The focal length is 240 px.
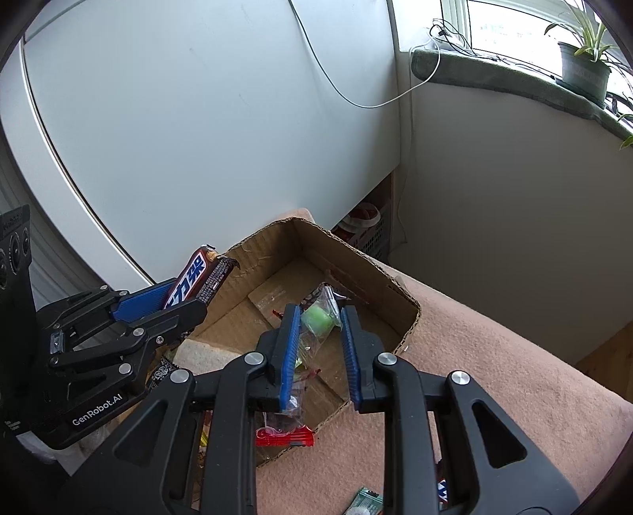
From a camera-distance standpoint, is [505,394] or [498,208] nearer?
[505,394]

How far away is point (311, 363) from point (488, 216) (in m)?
0.579

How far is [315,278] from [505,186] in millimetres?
505

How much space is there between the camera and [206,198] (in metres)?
0.270

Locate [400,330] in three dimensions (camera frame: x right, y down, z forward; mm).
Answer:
(71, 70, 196)

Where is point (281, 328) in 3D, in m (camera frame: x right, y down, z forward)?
(-0.015, 0.033, 0.098)

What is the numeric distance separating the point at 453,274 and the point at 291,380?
80.6 centimetres

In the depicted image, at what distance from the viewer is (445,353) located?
18.1 cm

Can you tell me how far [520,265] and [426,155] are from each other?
1.332ft

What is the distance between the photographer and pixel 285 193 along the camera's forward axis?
1.214 feet

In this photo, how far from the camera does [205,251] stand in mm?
154

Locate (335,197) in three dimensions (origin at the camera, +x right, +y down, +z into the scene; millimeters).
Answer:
(34, -106, 474)

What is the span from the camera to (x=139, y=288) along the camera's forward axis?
0.755 ft

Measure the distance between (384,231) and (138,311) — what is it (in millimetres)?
760

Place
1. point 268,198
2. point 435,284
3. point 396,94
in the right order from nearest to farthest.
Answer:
point 268,198 → point 396,94 → point 435,284

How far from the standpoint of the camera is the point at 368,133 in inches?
18.20

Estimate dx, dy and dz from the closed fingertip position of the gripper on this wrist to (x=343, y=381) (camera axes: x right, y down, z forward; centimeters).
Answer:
(2.0, 7.3, 5.4)

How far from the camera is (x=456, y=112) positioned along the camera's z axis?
41.5cm

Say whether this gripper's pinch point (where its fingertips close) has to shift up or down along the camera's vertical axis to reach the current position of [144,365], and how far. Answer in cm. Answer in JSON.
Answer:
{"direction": "down", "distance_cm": 2.0}

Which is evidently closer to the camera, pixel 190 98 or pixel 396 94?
pixel 190 98

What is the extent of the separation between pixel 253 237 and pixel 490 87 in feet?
1.727

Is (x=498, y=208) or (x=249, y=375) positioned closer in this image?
(x=249, y=375)

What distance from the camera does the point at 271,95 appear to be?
269mm

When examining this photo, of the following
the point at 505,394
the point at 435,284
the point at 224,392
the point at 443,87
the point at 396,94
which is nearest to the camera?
the point at 224,392

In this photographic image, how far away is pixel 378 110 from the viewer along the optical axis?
451 millimetres

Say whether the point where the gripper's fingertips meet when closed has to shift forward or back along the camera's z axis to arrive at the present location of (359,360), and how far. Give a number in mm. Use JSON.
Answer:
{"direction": "back", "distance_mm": 50}

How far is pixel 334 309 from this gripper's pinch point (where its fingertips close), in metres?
0.068
